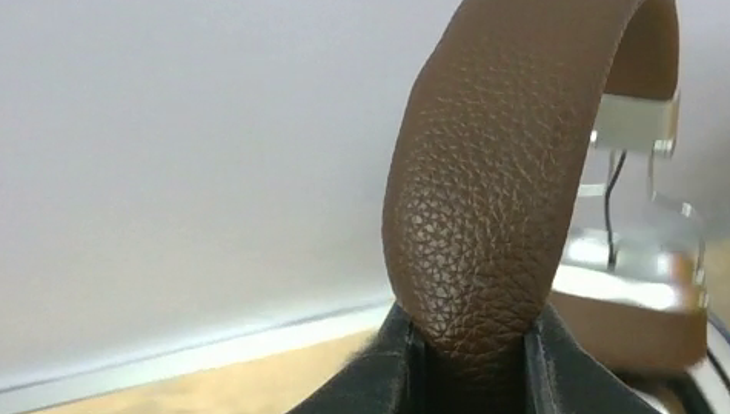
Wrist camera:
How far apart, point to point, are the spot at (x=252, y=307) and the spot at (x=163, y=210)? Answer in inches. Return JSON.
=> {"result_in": 4.4}
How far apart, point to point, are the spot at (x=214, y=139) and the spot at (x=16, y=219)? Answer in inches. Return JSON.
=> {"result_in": 5.0}
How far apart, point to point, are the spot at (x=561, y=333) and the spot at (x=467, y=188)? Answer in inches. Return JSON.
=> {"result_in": 1.1}
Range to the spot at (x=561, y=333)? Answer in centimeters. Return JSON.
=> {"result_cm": 10.6}
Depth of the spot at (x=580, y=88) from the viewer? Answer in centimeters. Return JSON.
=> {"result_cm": 10.5}
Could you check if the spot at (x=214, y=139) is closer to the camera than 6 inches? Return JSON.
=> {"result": false}
